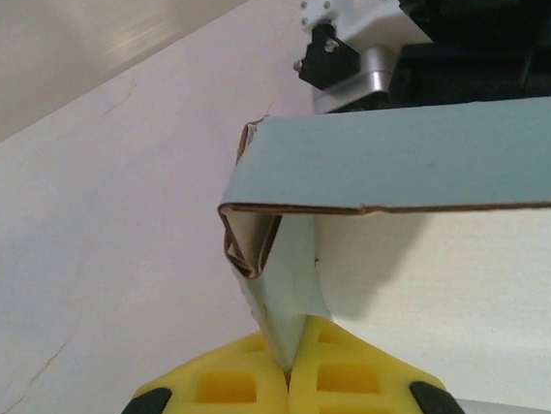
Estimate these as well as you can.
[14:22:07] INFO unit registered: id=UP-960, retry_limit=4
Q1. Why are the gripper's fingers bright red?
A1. The gripper's fingers aren't red; they are yellow.

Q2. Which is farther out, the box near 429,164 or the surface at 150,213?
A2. the surface at 150,213

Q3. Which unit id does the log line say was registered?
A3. UP-960

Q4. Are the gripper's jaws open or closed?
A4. Closed, or nearly so

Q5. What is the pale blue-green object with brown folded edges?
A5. A cardboard box

